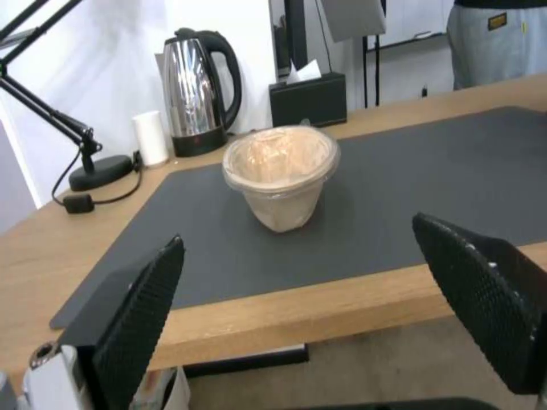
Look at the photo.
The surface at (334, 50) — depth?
The distance from the camera to the surface at (334, 50) is 259.0 centimeters.
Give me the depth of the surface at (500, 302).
Relative to the camera, the surface at (500, 302) sits at a depth of 7.6 centimeters.
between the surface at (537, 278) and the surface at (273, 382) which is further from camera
Between the surface at (537, 278) and the surface at (273, 382), the one lying at greater depth is the surface at (273, 382).
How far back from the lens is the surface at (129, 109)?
The surface at (129, 109) has a depth from the camera of 83.4 centimeters.
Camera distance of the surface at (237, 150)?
Relative to the camera, the surface at (237, 150) sits at a depth of 40.8 centimeters.
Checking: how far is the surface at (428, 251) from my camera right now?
The distance between the camera and the surface at (428, 251) comes out to 11.2 centimeters.
